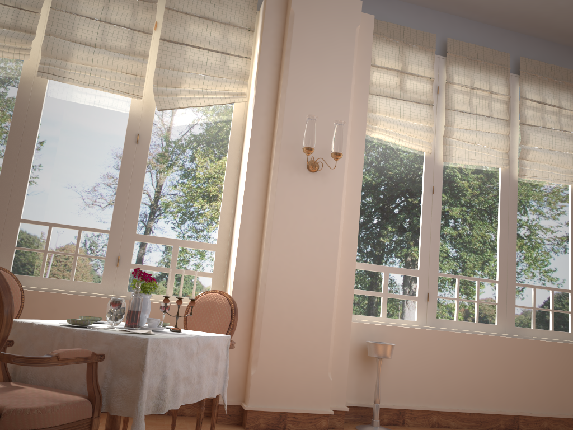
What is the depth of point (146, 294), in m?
2.49
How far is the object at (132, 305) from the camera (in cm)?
240.9
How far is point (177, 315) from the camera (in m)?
2.54
